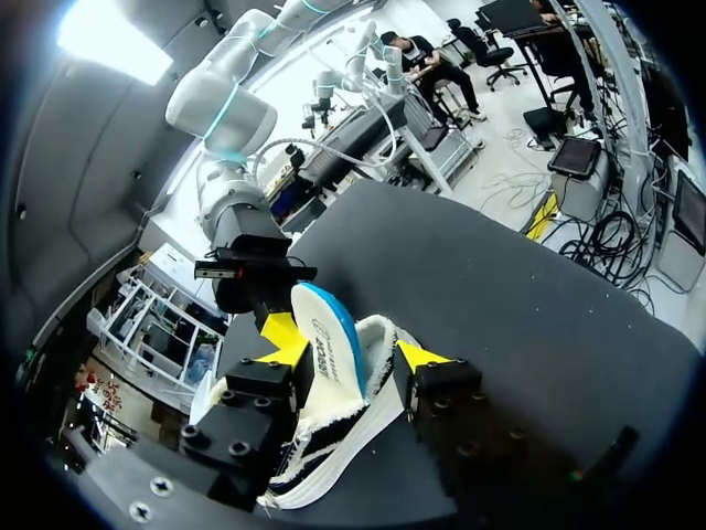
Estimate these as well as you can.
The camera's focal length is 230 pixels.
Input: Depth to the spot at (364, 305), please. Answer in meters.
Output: About 0.286 meters.
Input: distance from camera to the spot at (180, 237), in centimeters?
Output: About 361.5 centimeters.
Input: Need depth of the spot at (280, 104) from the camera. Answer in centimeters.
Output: About 355.9 centimeters.
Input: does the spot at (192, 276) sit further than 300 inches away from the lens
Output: No.
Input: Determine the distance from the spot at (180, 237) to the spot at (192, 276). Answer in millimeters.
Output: About 857 millimeters.
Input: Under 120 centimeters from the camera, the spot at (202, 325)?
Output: No.
